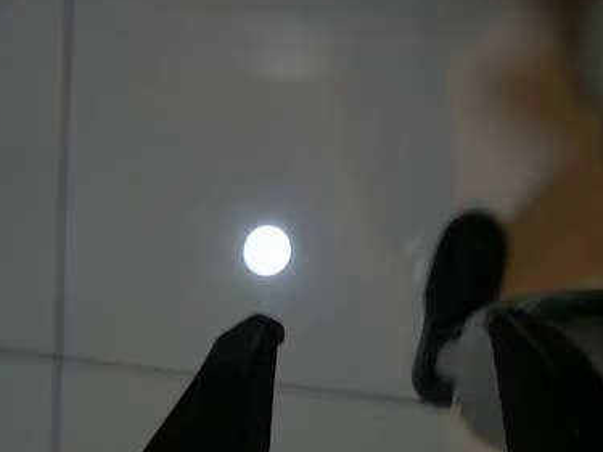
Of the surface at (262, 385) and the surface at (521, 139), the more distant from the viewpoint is the surface at (521, 139).
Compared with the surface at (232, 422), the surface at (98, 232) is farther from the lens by 59.8 cm.
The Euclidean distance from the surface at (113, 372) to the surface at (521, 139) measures 47.6 cm.
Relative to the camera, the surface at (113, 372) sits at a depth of 68.9 cm.
